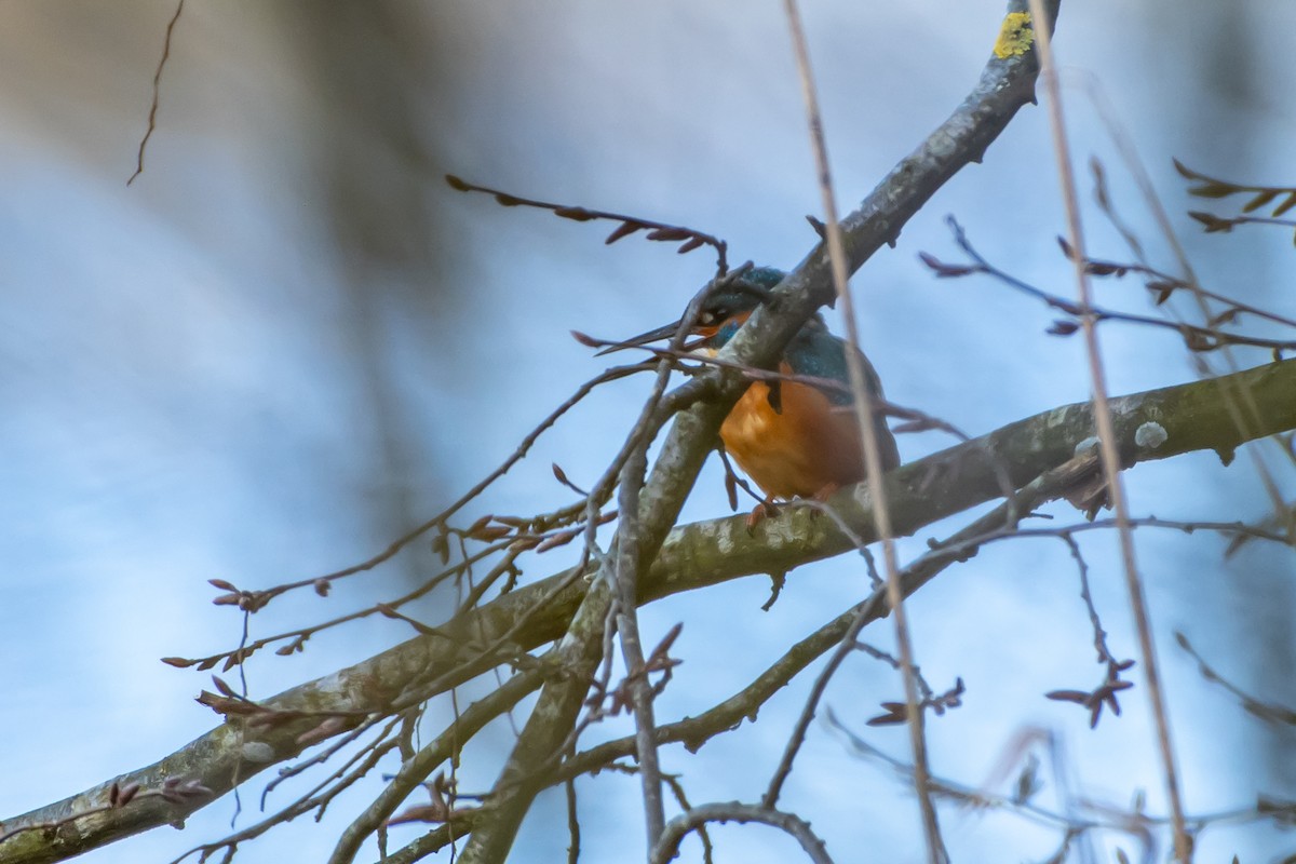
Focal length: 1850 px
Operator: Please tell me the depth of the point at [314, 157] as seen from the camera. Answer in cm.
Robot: Its depth is about 35.2 centimeters.
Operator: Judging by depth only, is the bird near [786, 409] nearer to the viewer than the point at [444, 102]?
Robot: no
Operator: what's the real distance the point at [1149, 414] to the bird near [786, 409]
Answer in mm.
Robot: Close to 169 millimeters.
